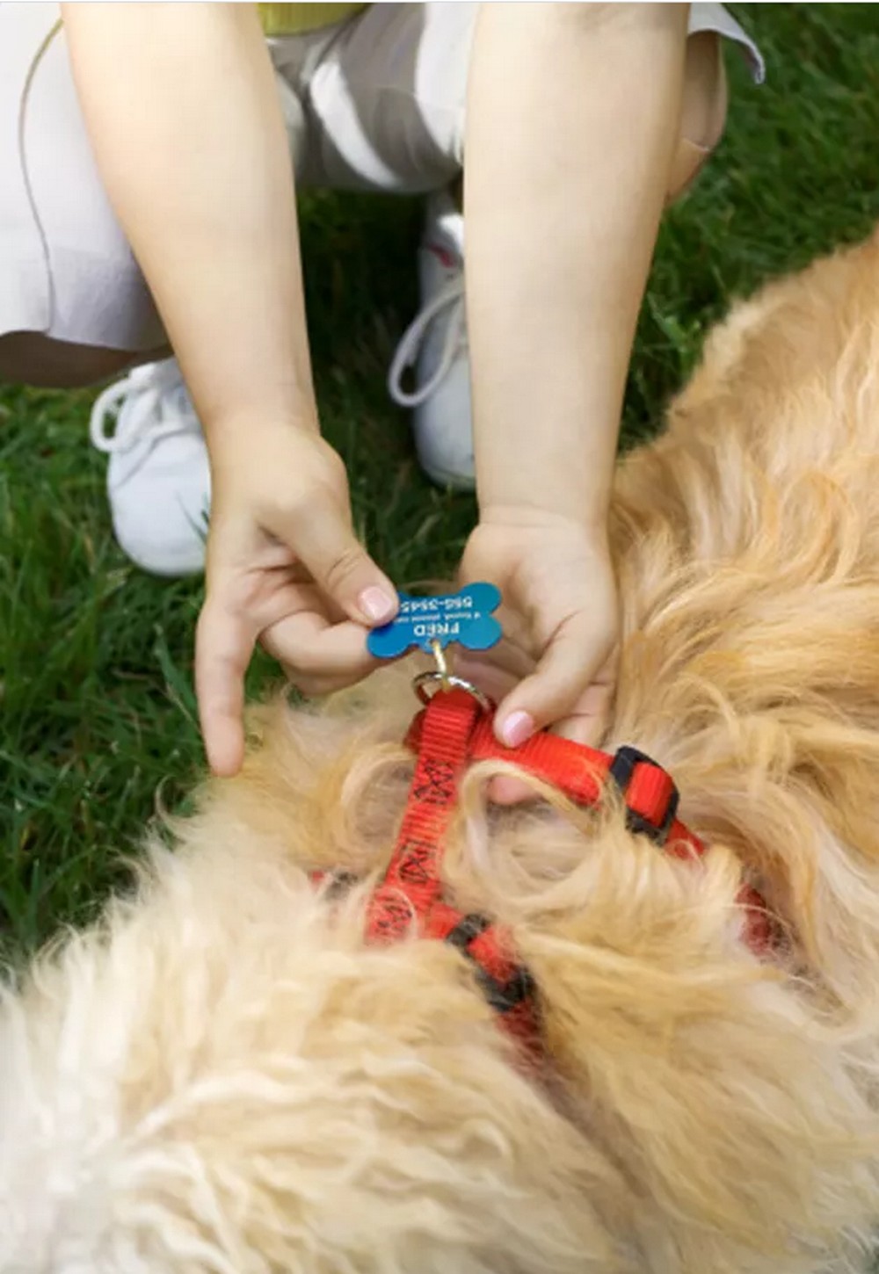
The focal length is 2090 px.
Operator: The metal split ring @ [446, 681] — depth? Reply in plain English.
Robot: About 61.7 cm.
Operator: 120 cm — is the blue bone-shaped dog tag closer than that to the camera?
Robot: yes
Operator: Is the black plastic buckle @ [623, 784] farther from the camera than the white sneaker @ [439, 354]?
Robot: no
